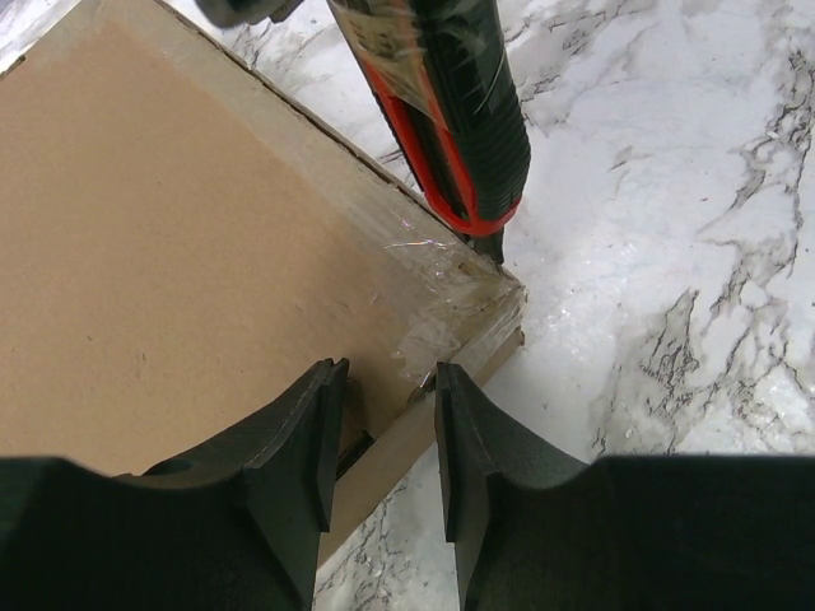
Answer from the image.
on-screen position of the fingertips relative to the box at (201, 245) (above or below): below
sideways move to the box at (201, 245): left 6.9 cm
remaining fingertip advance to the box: 5.2 cm
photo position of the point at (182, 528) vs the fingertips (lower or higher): lower
